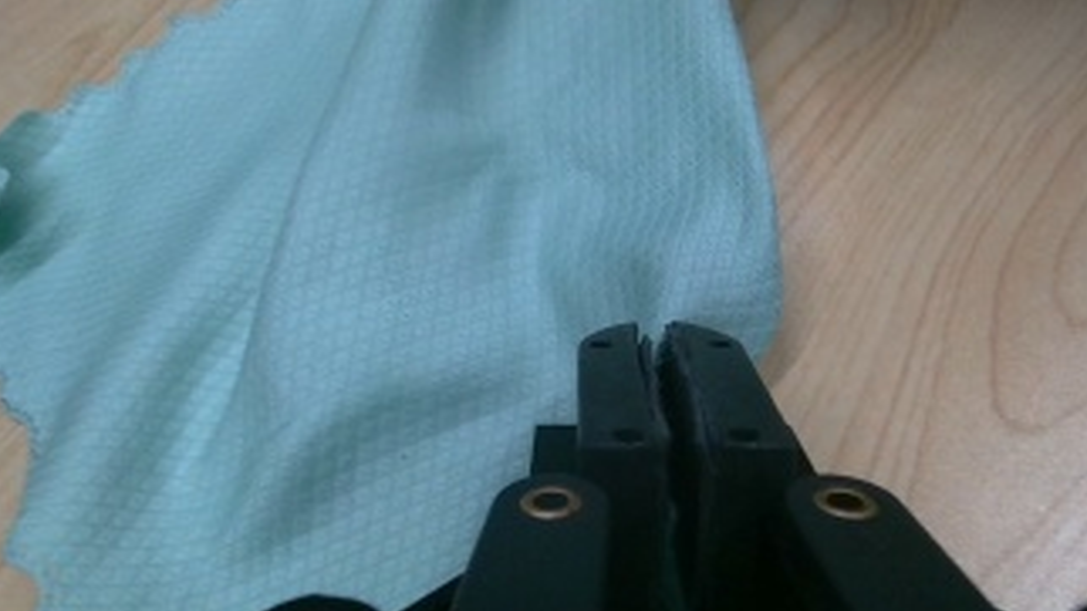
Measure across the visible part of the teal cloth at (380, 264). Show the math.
Real span: about 13.9 cm
Opposite edges: (35, 454), (745, 65)
Span in the image = sqrt((745 - 35)^2 + (454 - 65)^2) = 810 px
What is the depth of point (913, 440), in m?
0.11
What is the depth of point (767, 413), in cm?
7.8
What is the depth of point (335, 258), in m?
0.10
